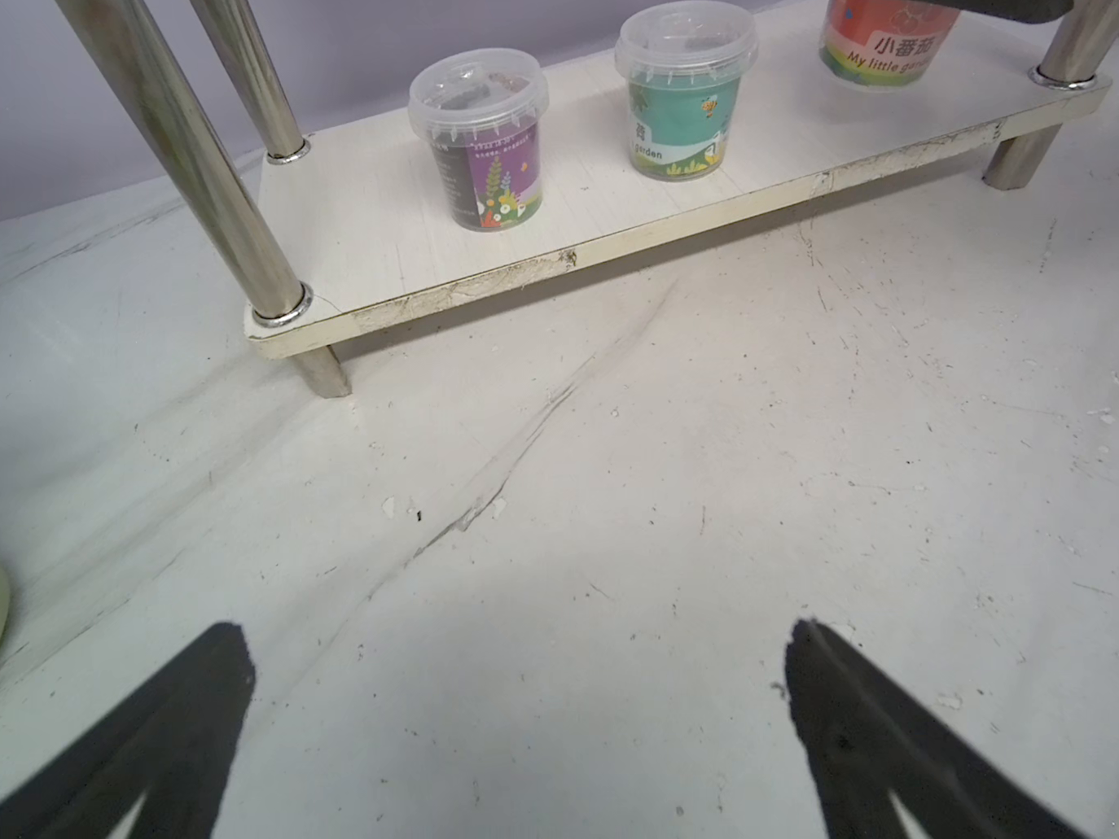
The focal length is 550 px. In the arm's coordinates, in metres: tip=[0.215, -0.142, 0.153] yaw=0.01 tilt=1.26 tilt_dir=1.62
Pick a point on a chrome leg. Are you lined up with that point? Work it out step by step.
Chrome leg: at (1103, 6)
Spot straight below the gripper: (573, 795)
Error right in the image ≈ 0.305 m
Error up in the image ≈ 0.287 m
Image right, in the arm's axes = (cos(yaw), sin(yaw)) = (cos(0.01), sin(0.01)) = (1.000, 0.010)
Image up, in the arm's axes = (-sin(yaw), cos(yaw)) = (-0.010, 1.000)
Move = error right × image right + error up × image up = 0.305 × (1.000, 0.010) + 0.287 × (-0.010, 1.000) = (0.302, 0.290) m
Goal = tip + move = (0.215, -0.142) + (0.302, 0.290) = (0.517, 0.148) m
Distance to move = √(0.302² + 0.290²) = 0.419 m
Lined up (within 0.02 m)? 0.419 ≥ 0.02, so no
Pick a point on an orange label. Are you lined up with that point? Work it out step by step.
Orange label: at (881, 33)
Spot straight below the gripper: (573, 795)
Error right in the image ≈ 0.170 m
Error up in the image ≈ 0.247 m
Image right, in the arm's axes = (cos(yaw), sin(yaw)) = (cos(0.01), sin(0.01)) = (1.000, 0.010)
Image up, in the arm's axes = (-sin(yaw), cos(yaw)) = (-0.010, 1.000)
Move = error right × image right + error up × image up = 0.170 × (1.000, 0.010) + 0.247 × (-0.010, 1.000) = (0.168, 0.249) m
Goal = tip + move = (0.215, -0.142) + (0.168, 0.249) = (0.383, 0.107) m
Distance to move = √(0.168² + 0.249²) = 0.300 m
Lined up (within 0.02 m)? 0.300 ≥ 0.02, so no
